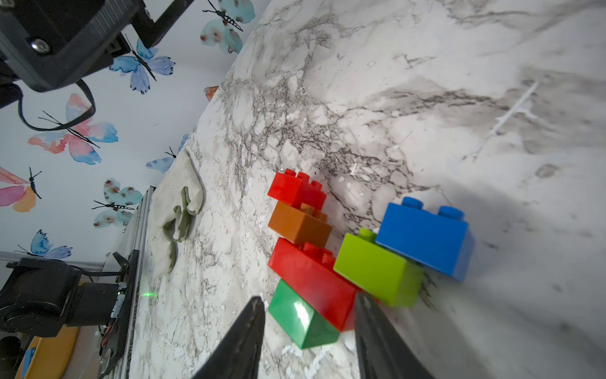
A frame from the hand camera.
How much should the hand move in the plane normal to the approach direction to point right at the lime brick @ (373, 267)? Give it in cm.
2.9 to the right / 1.8 up
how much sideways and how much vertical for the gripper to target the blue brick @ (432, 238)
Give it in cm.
4.9 to the right / 3.5 up
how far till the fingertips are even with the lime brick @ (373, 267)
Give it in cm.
0.6
